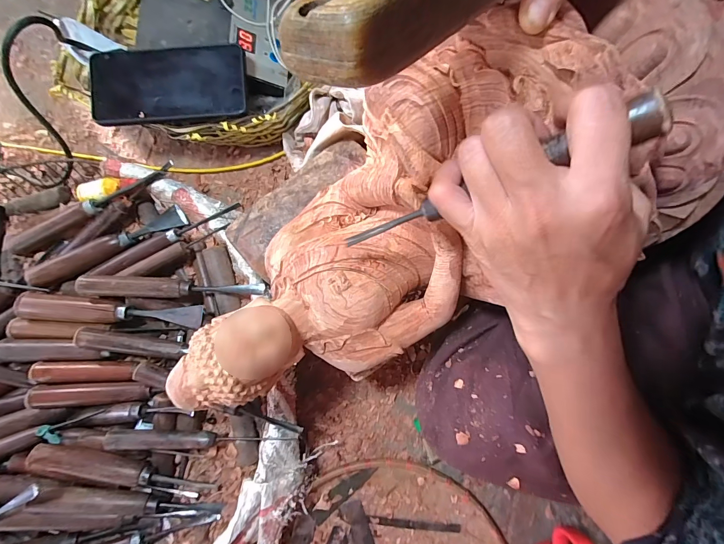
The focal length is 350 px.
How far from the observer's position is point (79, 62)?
399mm

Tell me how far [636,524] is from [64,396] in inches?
18.99

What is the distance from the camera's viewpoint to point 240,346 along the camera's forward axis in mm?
231

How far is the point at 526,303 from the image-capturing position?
185mm

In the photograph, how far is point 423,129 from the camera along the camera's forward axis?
23.7cm

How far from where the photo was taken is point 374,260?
0.895ft

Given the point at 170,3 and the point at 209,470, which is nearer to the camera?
the point at 209,470

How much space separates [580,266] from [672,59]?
152 millimetres

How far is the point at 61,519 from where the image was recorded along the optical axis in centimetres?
31.9

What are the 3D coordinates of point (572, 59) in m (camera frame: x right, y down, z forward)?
(0.109, -0.110, 0.180)

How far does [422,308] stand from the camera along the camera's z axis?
291 millimetres

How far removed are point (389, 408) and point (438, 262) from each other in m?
0.23

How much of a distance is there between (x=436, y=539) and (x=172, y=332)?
0.37m

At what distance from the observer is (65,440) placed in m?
0.34

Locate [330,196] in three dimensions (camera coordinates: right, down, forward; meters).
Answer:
(-0.027, -0.066, 0.305)

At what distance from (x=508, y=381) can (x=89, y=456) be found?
0.39 m

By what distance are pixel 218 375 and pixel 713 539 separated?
299 mm

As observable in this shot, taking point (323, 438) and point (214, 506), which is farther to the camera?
point (323, 438)

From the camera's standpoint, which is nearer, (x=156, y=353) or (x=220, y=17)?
(x=156, y=353)

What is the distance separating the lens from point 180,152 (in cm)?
45.0

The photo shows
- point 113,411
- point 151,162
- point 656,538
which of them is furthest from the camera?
point 151,162

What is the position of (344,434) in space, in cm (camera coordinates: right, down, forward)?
(-2.1, 19.1, 40.9)

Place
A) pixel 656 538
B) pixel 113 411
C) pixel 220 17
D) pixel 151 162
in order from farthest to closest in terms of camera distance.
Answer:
pixel 151 162
pixel 220 17
pixel 113 411
pixel 656 538
